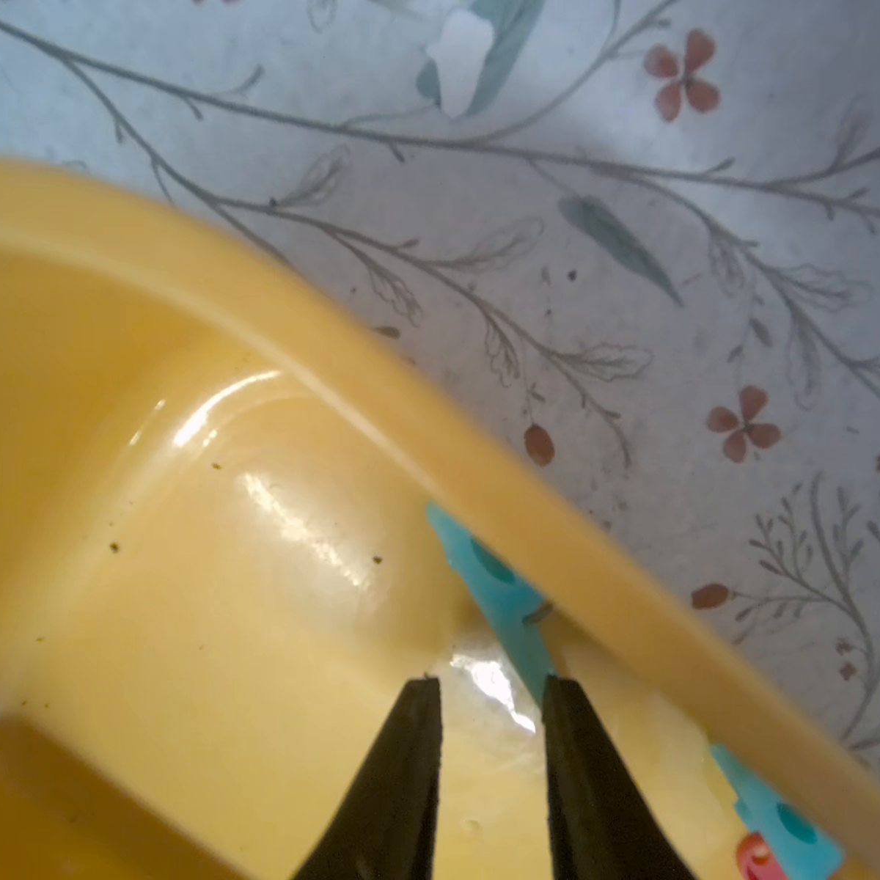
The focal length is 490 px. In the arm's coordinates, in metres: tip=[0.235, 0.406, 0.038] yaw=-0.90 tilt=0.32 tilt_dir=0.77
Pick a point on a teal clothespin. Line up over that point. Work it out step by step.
Teal clothespin: at (496, 581)
Where the gripper would land: (495, 666)
Gap right in the image: about 0.001 m
Gap up in the image: about 0.025 m
Image right, in the arm's axes = (cos(yaw), sin(yaw)) = (cos(-0.90), sin(-0.90)) = (0.622, -0.783)
Image up, in the arm's axes = (-sin(yaw), cos(yaw)) = (0.783, 0.622)
Move = gap right * image right + gap up * image up = 0.001 * (0.622, -0.783) + 0.025 * (0.783, 0.622) = (0.020, 0.015) m
Target = tip + move = (0.235, 0.406) + (0.020, 0.015) = (0.255, 0.421) m
Length of the move = sqrt(0.020^2 + 0.015^2) = 0.025 m
Lined up before moving (within 0.02 m)? 0.025 >= 0.02, so no
